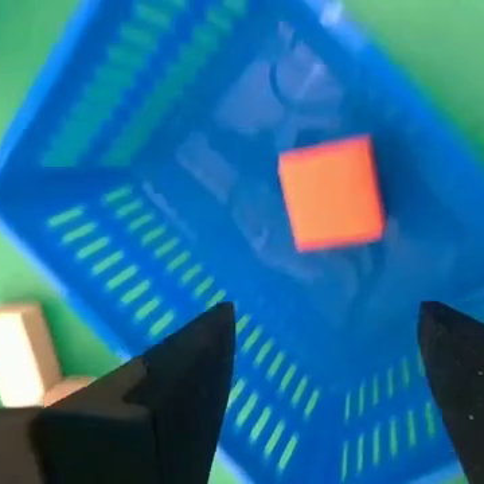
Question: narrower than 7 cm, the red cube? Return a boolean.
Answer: true

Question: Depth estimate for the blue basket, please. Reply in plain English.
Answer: 17.4 cm.

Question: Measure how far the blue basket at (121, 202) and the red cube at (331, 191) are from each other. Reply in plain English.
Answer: Estimated: 8.7 cm.

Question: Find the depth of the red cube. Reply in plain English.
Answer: 14.1 cm, roughly.

